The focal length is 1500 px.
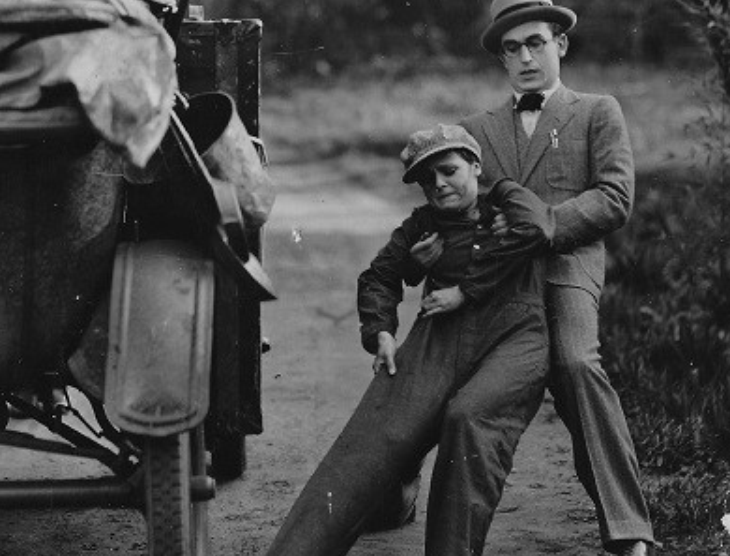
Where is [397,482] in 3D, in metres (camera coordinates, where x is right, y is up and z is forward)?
(0.09, -0.59, 4.34)

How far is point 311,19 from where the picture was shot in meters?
14.5

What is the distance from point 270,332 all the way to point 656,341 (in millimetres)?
2025

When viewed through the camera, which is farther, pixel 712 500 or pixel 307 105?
pixel 307 105

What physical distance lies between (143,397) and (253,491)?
2.07 meters

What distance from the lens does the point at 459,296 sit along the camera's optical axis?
4.37 metres

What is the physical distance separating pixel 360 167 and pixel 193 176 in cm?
761

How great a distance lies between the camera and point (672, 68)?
14.0 m

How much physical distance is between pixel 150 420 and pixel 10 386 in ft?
1.54

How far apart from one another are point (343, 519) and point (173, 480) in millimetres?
710

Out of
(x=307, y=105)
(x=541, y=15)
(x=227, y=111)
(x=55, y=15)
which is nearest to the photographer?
(x=55, y=15)

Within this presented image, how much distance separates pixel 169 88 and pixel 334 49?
455 inches

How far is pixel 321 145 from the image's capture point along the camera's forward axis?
11789 millimetres

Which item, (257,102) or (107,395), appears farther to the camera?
(257,102)

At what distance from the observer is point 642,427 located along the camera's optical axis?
5.79 metres

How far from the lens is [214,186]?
11.7ft

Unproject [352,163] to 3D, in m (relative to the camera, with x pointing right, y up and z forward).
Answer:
(-0.09, 0.86, 11.26)

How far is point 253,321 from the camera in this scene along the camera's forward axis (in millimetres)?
5050

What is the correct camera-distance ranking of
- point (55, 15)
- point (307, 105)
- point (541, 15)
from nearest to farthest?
point (55, 15) < point (541, 15) < point (307, 105)

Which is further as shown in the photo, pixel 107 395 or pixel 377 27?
pixel 377 27

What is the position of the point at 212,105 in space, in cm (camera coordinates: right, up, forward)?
(-39, 44, 379)

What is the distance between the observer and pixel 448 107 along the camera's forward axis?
12.8 meters

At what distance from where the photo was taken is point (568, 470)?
5.69 meters
